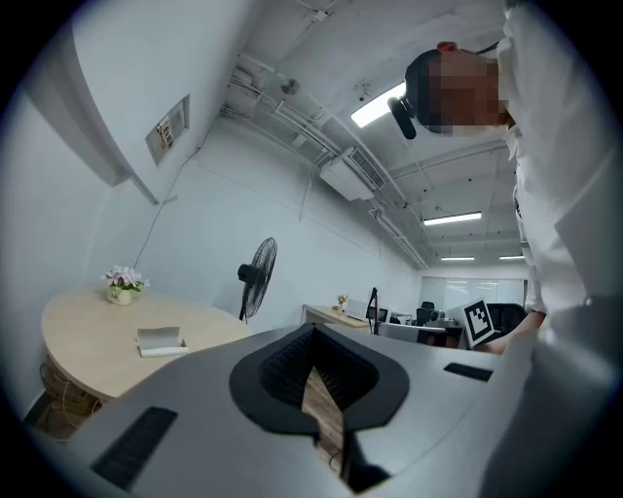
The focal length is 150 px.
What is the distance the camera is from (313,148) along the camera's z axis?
230.8 cm

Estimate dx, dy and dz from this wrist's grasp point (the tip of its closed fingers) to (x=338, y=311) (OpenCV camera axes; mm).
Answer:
(402, 946, 2082)

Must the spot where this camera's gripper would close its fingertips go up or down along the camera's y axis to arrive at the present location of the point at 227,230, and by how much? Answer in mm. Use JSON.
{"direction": "up", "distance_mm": 294}

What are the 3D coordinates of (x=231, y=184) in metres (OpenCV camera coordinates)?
(-1.088, -0.868, 1.723)

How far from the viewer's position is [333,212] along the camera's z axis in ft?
9.27

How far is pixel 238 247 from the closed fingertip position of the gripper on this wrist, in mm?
1937

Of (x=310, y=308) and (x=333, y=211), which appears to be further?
(x=333, y=211)

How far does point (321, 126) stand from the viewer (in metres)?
1.81

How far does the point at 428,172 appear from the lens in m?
2.32

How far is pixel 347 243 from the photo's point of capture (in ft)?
9.96

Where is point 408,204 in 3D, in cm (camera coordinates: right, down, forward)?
(194.1, -89.6, 258.7)

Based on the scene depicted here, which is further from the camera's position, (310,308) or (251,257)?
(310,308)

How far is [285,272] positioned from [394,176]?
2.74 m

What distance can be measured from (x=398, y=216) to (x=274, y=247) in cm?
403.9

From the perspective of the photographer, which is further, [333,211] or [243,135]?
[333,211]

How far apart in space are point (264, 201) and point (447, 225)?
5.09m

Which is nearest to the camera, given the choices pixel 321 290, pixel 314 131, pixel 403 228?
pixel 314 131

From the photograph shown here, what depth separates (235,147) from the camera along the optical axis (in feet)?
5.62

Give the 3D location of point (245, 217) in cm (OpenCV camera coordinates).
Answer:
(-89.8, -42.6, 185.0)

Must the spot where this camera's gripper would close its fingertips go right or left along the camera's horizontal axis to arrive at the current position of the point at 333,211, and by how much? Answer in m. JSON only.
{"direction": "right", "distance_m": 0.408}

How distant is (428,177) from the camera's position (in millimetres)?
2434

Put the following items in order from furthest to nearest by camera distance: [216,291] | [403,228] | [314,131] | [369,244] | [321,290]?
[403,228] > [369,244] > [321,290] > [314,131] > [216,291]

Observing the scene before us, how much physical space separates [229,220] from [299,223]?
1.07 meters

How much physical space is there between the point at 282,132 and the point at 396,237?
146.87 inches

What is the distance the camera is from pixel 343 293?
9.584 ft

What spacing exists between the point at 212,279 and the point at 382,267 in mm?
4007

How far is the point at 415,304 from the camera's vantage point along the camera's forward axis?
5.80m
